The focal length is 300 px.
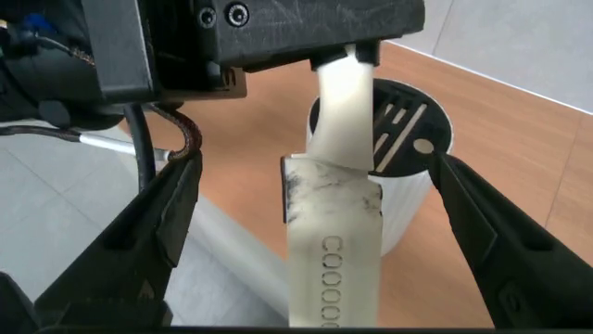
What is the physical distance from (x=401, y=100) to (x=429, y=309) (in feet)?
0.836

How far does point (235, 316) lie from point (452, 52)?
1097mm

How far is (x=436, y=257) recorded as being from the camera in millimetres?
408

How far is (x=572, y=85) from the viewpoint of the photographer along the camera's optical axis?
1.887 feet

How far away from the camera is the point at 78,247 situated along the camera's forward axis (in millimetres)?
1103

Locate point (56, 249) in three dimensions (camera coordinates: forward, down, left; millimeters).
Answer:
(1054, 294, 837)

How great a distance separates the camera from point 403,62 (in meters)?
0.715

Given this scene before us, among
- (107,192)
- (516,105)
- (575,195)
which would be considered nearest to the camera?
(575,195)

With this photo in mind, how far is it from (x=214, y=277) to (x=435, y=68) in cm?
107.9

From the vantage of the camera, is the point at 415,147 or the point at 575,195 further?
the point at 575,195

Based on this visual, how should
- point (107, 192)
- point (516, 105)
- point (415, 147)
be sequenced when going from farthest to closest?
point (107, 192), point (516, 105), point (415, 147)

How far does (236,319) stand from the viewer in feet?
3.630

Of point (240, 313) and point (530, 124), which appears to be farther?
point (240, 313)

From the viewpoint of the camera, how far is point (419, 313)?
0.365 meters

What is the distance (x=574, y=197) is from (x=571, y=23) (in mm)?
306

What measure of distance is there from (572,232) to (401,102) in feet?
1.108

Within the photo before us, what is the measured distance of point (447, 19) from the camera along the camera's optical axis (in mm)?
644

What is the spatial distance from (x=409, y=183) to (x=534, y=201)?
327 mm

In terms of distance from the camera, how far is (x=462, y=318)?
0.359m

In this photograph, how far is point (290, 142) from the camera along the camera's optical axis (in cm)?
55.9

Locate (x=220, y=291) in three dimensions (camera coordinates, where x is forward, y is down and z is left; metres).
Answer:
(1.184, 0.496, 0.287)

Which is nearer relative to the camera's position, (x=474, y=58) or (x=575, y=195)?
(x=575, y=195)

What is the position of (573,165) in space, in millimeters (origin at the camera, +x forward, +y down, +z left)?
(500, 0, -469)
